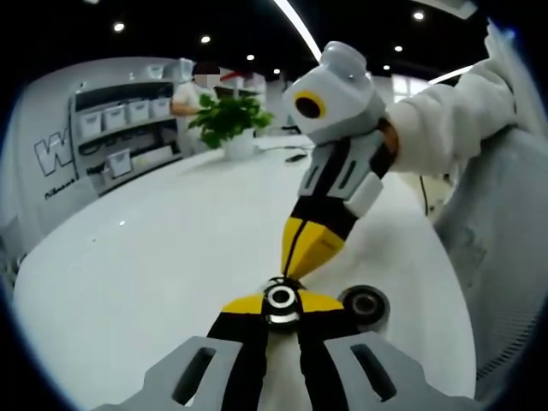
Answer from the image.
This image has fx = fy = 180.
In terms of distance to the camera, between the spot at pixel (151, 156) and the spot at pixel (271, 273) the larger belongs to the spot at pixel (151, 156).
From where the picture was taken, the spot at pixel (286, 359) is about 9.2cm away.
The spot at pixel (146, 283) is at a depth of 15.2cm.
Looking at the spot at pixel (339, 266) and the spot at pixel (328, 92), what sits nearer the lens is the spot at pixel (328, 92).
